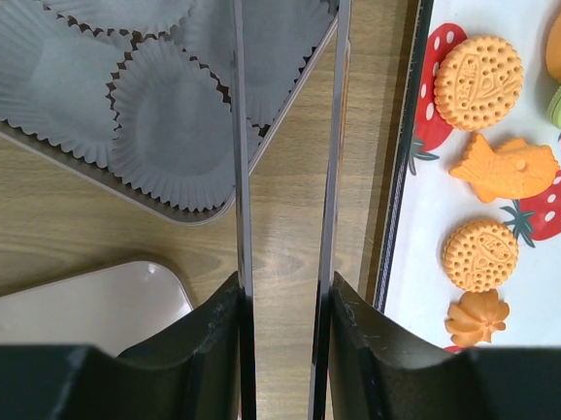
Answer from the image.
Prompt: Scanning the gripper left-to-right across the camera view, does it line up with the orange cookie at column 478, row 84 before or after crossing where it is now?
Response: after

Prompt: If the camera were rotated 180 degrees about its viewing axis, would the orange cookie appear to the left of the gripper?
Response: yes

